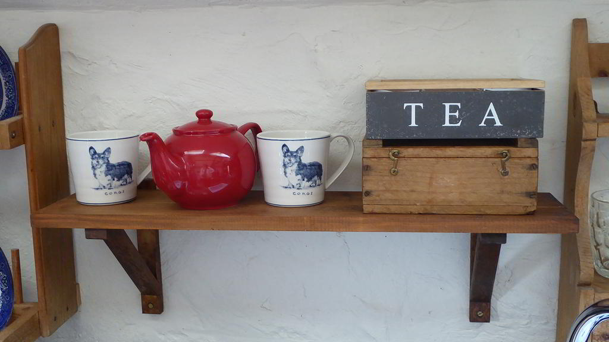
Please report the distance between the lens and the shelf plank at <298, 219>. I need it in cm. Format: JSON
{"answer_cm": 113.7}

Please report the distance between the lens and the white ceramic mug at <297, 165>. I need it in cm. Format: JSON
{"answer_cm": 115.8}

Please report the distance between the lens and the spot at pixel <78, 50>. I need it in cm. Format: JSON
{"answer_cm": 131.2}

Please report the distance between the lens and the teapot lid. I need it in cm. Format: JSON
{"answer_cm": 117.4}

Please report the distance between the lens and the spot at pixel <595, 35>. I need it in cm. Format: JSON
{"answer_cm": 122.2}

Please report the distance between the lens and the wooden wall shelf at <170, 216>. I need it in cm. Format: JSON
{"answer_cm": 115.6}

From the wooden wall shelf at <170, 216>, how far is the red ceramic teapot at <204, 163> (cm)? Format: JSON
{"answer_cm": 8.1}

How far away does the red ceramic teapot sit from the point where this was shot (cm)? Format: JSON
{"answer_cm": 114.2}

